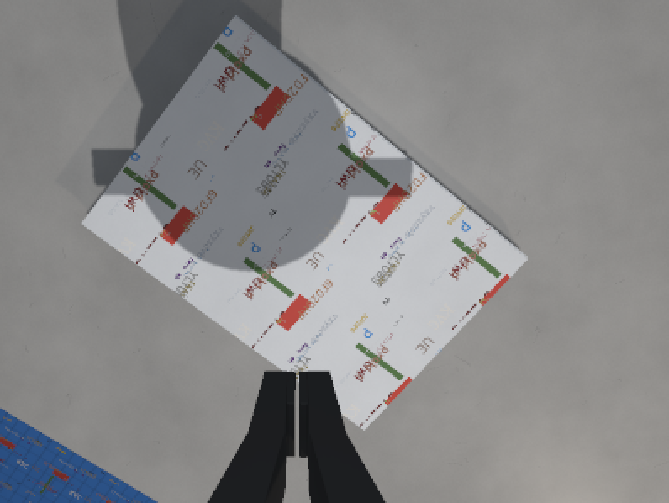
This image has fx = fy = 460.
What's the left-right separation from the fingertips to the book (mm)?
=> Right 2 millimeters
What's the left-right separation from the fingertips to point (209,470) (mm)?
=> Left 50 millimeters
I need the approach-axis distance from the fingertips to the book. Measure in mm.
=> Approximately 96 millimeters
